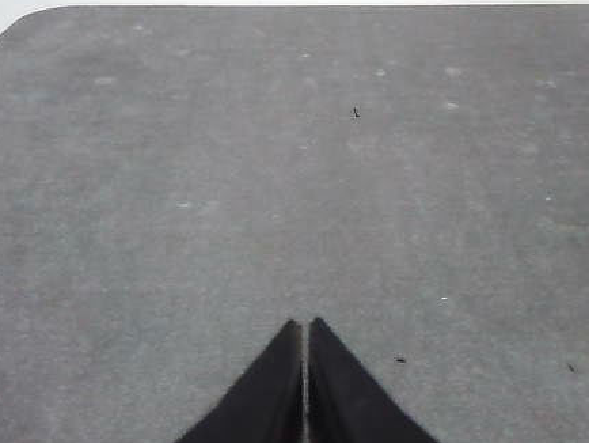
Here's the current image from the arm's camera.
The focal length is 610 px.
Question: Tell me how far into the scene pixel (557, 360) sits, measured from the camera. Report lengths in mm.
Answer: ~271mm

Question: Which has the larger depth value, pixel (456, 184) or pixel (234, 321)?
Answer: Pixel (456, 184)

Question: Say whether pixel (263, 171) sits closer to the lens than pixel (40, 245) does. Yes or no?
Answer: No

